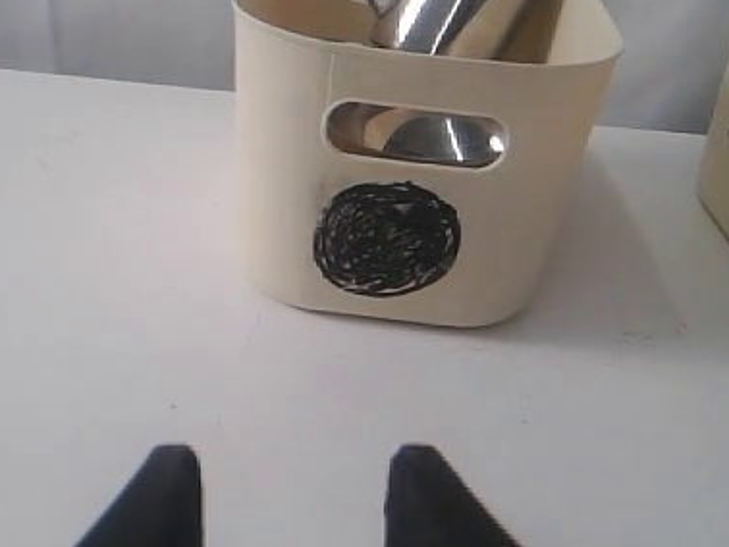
Question: Quick one: depth of pixel (702,311)?
A. 52.8cm
B. 86.0cm
Answer: A

Question: Is pixel (151,368) less than 100cm out from the lens?
A. Yes
B. No
Answer: A

Question: Which has the larger depth value, pixel (297,218) or pixel (128,245)?
A. pixel (128,245)
B. pixel (297,218)
Answer: A

Question: What's the distance to pixel (128,293) from the camera position?
A. 15.8cm
B. 22.7cm
C. 32.6cm
D. 47.0cm
Answer: D

Question: Let me know the depth of pixel (666,324).
A. 13.6cm
B. 26.4cm
C. 51.3cm
Answer: C

Question: Compute the depth of pixel (161,220) in camera coordinates.
A. 98.0cm
B. 53.5cm
C. 29.2cm
D. 15.9cm
Answer: B

